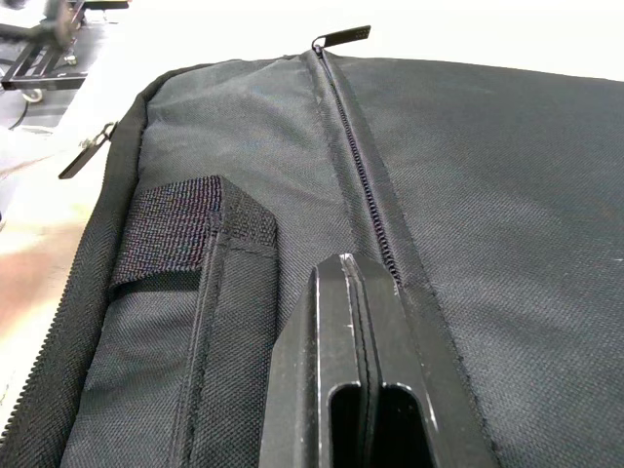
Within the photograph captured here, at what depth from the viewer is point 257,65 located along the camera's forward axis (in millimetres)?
187

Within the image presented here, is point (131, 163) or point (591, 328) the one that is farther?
point (131, 163)

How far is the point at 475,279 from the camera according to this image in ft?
0.31

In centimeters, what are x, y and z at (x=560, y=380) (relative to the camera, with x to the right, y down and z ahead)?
(5.1, 3.1, 7.7)

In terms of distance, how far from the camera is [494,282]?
9.3 centimetres

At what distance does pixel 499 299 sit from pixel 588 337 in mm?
20

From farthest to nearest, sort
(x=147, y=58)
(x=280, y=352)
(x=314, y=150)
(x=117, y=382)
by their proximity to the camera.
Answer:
1. (x=147, y=58)
2. (x=314, y=150)
3. (x=117, y=382)
4. (x=280, y=352)

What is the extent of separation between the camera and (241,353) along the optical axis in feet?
0.28

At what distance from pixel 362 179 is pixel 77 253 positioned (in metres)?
0.09

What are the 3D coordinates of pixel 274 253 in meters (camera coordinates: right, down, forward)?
(-0.010, 0.006, 0.109)

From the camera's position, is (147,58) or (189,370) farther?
(147,58)

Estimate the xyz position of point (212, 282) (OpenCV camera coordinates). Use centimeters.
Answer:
(-2.5, 1.3, 9.6)

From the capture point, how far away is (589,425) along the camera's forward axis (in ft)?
0.24

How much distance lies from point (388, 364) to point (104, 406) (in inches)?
2.82

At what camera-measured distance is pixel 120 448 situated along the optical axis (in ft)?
0.27

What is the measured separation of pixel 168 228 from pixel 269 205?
32 mm

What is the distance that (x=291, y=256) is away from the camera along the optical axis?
10.9 cm

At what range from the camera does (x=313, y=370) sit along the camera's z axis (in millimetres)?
58

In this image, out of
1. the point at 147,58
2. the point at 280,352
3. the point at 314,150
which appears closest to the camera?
the point at 280,352

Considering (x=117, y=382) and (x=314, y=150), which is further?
(x=314, y=150)

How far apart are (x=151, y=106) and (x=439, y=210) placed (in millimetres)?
143

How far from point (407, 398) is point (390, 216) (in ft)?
0.20

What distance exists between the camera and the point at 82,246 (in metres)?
0.12
